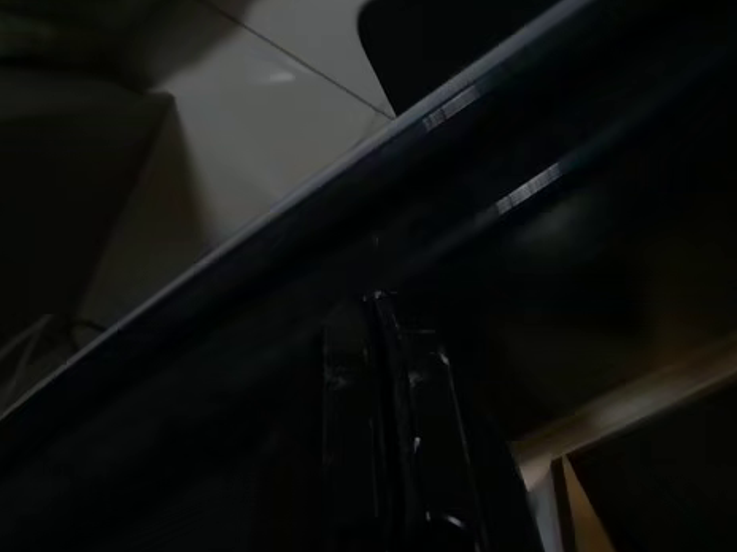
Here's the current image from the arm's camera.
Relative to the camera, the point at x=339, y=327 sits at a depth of 91mm.
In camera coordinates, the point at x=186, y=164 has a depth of 963mm.
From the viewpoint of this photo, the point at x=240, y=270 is 135mm away.
